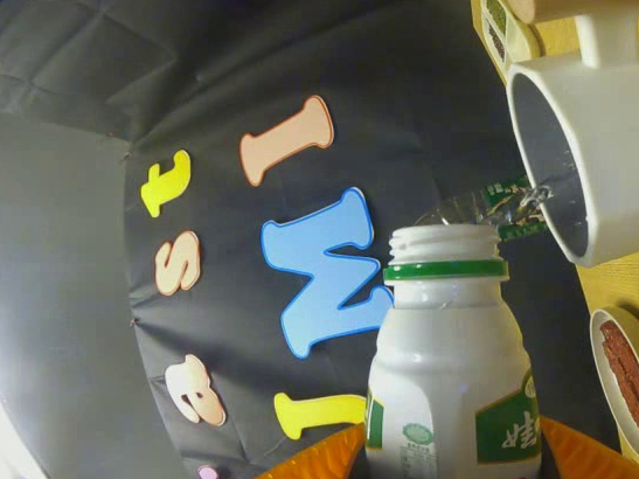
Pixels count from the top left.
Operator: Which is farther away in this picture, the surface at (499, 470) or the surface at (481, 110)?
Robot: the surface at (481, 110)
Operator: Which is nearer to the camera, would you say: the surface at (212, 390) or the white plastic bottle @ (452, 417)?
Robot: the white plastic bottle @ (452, 417)
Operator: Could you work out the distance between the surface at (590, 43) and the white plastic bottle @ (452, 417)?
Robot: 4.5 in
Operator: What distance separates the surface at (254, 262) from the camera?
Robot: 37.4 in
